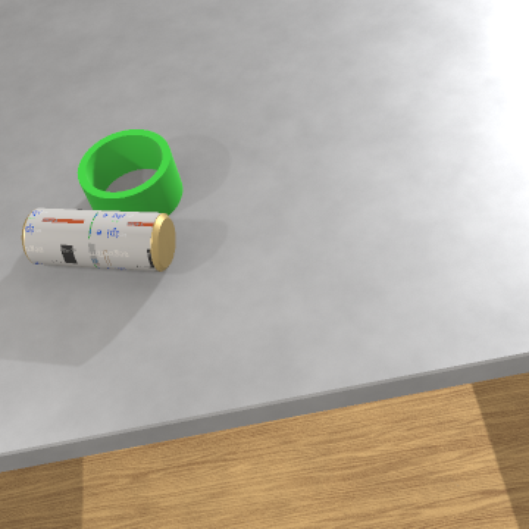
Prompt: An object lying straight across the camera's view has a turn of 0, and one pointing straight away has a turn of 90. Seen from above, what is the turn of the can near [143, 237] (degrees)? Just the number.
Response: 11

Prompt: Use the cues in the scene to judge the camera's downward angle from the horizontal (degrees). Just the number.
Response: 51

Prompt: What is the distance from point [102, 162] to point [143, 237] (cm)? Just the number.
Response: 14

